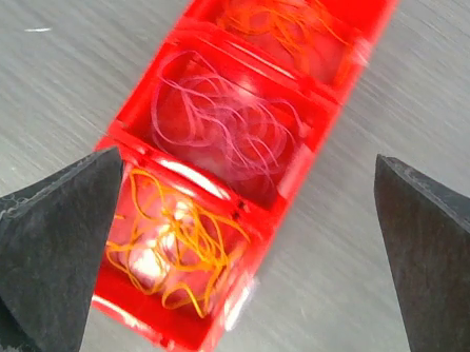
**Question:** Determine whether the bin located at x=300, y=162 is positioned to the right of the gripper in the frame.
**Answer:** yes

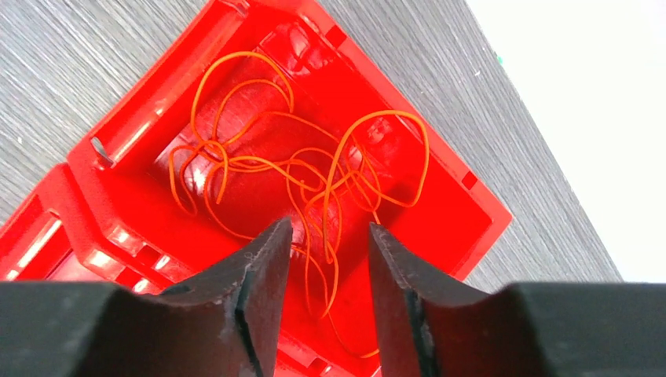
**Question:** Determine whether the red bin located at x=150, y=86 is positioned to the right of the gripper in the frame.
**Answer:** no

